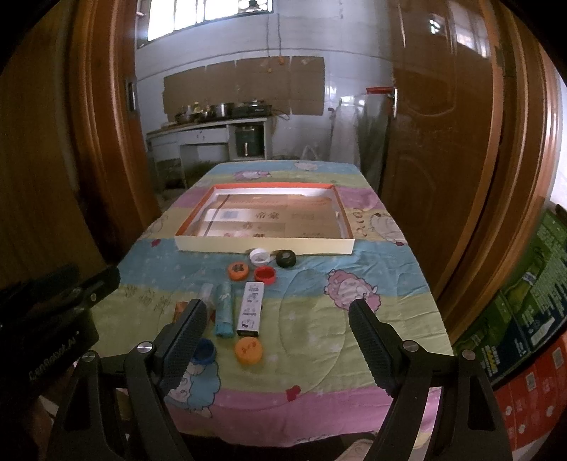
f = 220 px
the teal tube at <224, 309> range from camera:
25.6cm.
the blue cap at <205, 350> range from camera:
21.3cm.
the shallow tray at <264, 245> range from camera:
34.4cm.
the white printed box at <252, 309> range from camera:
25.6cm.
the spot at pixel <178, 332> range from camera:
7.8cm.
